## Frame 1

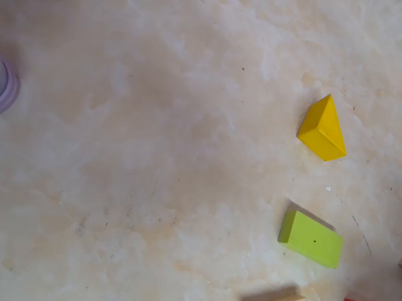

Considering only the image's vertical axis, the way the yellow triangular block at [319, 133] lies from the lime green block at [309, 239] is up.
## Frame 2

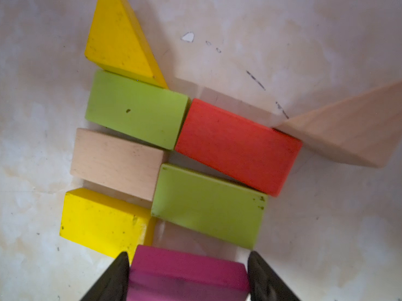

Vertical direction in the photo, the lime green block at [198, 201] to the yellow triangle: up.
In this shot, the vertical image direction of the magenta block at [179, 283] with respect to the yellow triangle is down.
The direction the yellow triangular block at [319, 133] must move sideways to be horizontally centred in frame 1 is left.
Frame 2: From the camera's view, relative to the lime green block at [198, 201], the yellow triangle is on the left.
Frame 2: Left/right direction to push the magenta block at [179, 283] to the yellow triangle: left.
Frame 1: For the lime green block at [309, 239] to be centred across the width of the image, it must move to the left.
